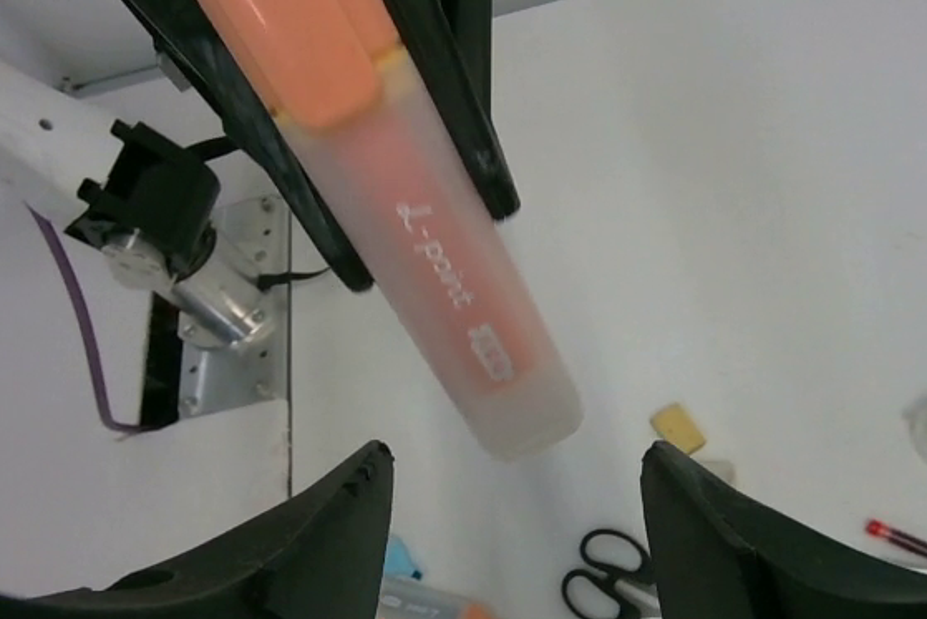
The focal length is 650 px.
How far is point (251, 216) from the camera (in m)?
0.568
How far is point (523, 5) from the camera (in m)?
0.734
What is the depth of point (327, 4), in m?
0.089
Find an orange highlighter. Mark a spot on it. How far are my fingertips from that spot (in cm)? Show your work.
Where the fingertips would meet: at (516, 459), depth ≈ 14.9 cm
Orange highlighter: at (302, 19), depth ≈ 8.9 cm
Forward = object depth − fingertip depth = 8.9 − 14.9 = -6.0 cm
Right of the fingertips ≈ -2.9 cm
Down from the fingertips ≈ -7.0 cm
Straight-line distance = √(forward² + right² + down²) = √((-6.0)² + (-2.9)² + (-7.0)²) = 9.7 cm
